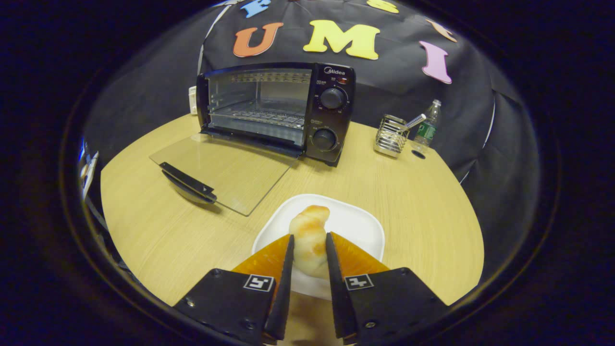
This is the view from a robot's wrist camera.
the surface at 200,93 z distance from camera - 9.0 in
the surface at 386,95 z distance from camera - 20.6 in
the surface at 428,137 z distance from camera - 15.1 in
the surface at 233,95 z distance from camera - 12.2 in
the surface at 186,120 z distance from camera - 17.6 in
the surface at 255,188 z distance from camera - 8.7 in
